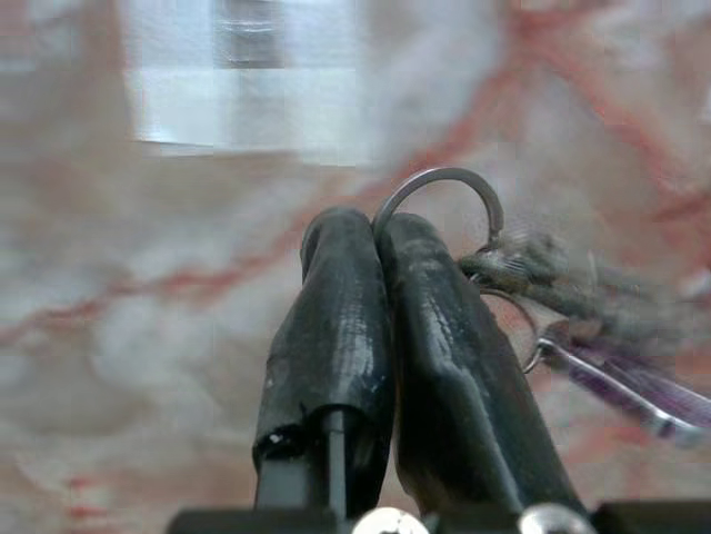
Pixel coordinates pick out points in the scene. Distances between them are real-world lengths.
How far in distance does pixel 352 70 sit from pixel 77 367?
187mm

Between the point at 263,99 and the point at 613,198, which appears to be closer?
the point at 263,99

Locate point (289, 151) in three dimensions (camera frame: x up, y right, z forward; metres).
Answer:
(0.046, -0.027, 0.194)

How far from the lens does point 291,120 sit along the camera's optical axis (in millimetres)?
189

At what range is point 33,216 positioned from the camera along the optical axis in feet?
0.60

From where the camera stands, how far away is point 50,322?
0.659 feet

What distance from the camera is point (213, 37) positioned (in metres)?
0.17

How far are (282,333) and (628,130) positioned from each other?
23.3cm

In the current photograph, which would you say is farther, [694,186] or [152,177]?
[694,186]

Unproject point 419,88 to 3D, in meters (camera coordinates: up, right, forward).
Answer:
(0.074, 0.030, 0.196)

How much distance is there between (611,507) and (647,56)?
9.14 inches

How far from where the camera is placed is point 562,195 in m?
0.23

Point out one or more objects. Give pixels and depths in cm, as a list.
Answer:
- small metal hook [247, 32]: 17.3 cm

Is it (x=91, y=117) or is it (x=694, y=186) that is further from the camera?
(x=694, y=186)

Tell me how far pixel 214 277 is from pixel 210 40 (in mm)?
101

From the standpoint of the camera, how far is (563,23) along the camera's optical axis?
19.8 centimetres

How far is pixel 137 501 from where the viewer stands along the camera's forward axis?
0.819 ft

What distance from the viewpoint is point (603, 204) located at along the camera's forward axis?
0.24 metres
